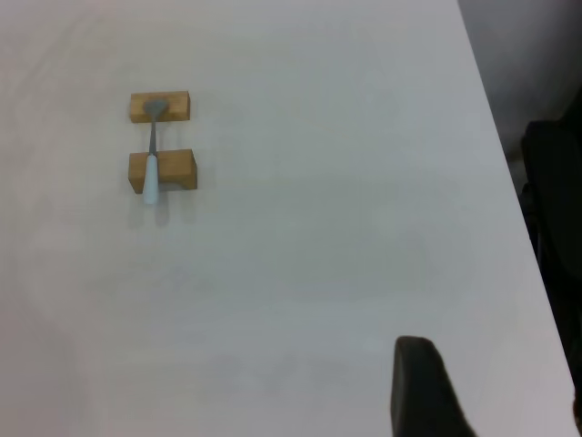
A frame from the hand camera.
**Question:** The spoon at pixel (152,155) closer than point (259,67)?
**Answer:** yep

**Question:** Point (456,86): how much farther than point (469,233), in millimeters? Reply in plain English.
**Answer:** Approximately 91 millimeters.

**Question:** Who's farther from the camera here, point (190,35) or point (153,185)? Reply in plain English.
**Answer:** Point (190,35) is further away.

